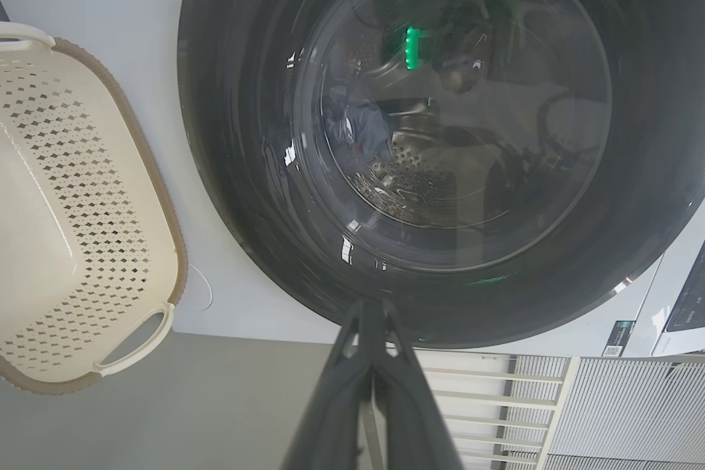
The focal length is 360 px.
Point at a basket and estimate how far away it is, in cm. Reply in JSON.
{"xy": [50, 245], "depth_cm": 41.7}
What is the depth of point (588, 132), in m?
0.314
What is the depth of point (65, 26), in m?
0.336
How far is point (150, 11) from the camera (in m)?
0.316
